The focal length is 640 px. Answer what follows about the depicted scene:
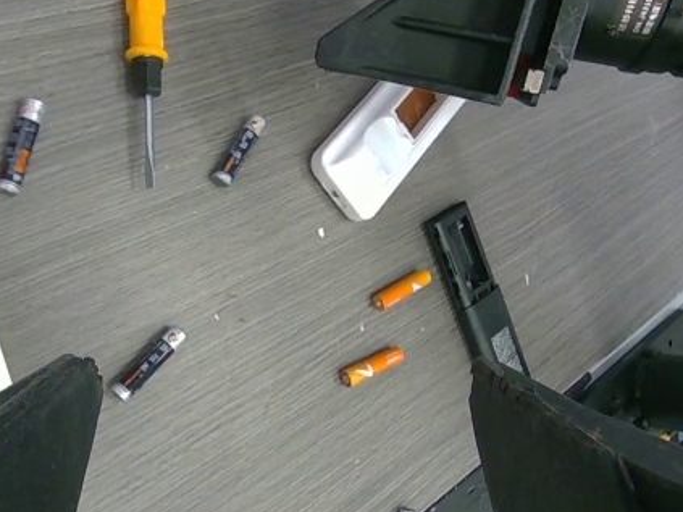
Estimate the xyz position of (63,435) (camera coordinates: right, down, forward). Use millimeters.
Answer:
(-55, 35, 119)

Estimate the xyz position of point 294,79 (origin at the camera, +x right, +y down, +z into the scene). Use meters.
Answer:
(-0.027, -0.097, 0.357)

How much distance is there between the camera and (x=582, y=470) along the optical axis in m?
0.093

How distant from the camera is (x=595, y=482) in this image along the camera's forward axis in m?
0.089

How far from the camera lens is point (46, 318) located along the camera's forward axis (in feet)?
0.875

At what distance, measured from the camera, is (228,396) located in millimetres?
318

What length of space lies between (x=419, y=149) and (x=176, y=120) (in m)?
0.150

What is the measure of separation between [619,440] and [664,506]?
20 mm

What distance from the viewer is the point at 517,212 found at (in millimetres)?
470

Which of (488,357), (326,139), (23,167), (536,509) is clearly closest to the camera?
(536,509)

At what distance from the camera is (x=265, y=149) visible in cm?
34.2

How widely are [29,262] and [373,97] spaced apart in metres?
0.209

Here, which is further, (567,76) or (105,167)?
(567,76)

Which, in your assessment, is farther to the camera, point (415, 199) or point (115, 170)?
point (415, 199)

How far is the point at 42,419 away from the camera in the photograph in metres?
0.109

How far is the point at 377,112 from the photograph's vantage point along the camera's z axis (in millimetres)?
367

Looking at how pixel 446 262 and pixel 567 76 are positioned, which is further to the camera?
pixel 567 76

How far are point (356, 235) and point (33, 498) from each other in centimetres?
28.4

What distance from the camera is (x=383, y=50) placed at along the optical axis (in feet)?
0.869

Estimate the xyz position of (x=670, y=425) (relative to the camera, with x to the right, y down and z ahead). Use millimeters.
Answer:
(258, 134, 506)

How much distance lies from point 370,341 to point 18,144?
21.7cm

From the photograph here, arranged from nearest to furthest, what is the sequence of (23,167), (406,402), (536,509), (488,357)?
(536,509) → (23,167) → (406,402) → (488,357)

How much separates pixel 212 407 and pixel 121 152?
0.132 meters
